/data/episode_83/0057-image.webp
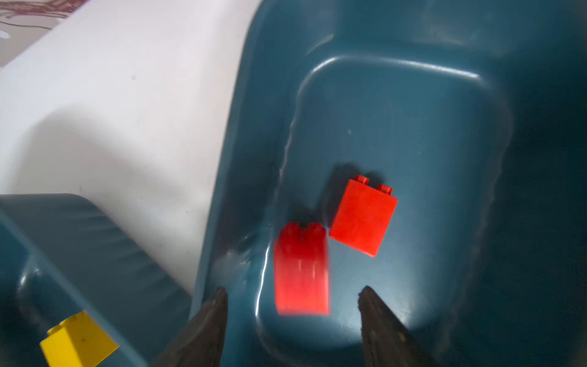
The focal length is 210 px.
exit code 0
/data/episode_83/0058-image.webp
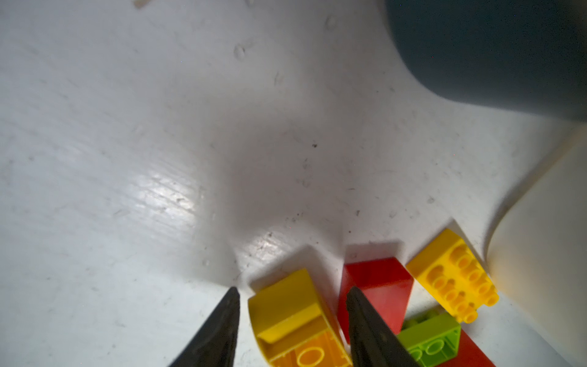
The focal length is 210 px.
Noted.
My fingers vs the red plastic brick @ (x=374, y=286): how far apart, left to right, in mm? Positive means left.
-40

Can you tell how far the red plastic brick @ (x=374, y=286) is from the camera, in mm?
99

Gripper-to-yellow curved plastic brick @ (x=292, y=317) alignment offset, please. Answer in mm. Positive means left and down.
-1, +4

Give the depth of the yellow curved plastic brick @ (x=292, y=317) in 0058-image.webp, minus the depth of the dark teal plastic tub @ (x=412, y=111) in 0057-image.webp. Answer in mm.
-47

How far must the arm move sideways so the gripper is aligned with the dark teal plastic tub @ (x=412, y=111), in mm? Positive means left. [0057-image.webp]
-82

